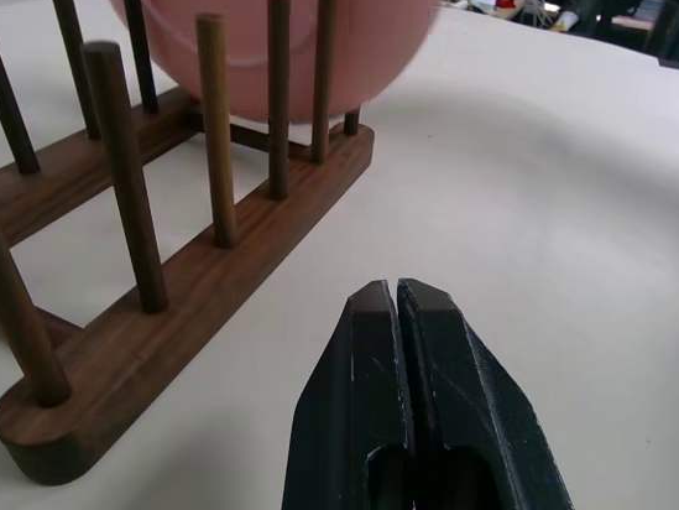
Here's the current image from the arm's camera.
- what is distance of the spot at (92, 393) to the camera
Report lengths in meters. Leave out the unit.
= 0.13
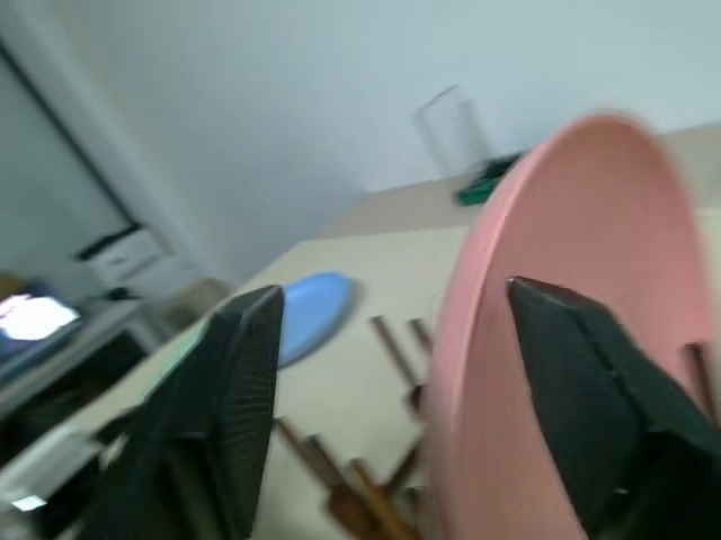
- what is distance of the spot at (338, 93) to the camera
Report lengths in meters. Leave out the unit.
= 0.85
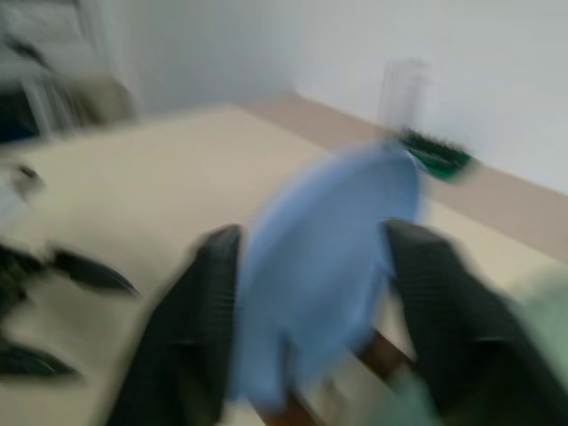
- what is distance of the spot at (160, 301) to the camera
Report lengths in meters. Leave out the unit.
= 0.07
